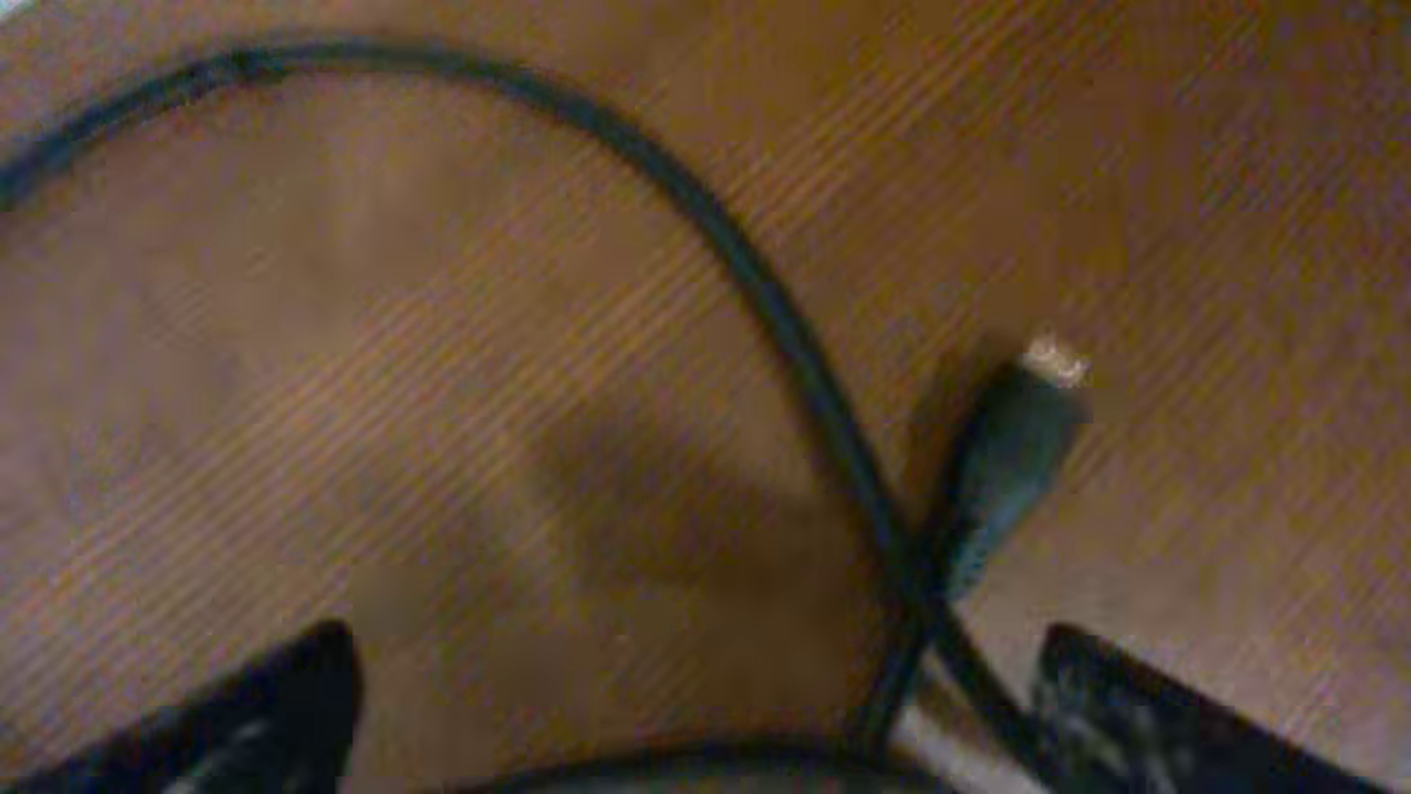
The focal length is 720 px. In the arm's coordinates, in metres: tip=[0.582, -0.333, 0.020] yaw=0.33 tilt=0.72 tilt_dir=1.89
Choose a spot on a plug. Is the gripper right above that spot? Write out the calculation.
Plug: at (1013, 451)
Going straight down, the gripper lands at: (697, 648)
Error right in the image ≈ 0.055 m
Error up in the image ≈ 0.033 m
Image right, in the arm's axes = (cos(yaw), sin(yaw)) = (cos(0.33), sin(0.33)) = (0.946, 0.324)
Image up, in the arm's axes = (-sin(yaw), cos(yaw)) = (-0.324, 0.946)
Move = error right × image right + error up × image up = 0.055 × (0.946, 0.324) + 0.033 × (-0.324, 0.946) = (0.041, 0.049) m
Goal = tip + move = (0.582, -0.333) + (0.041, 0.049) = (0.623, -0.284) m
Length of the move = √(0.041² + 0.049²) = 0.064 m
Lined up (within 0.02 m)? 0.064 ≥ 0.02, so no
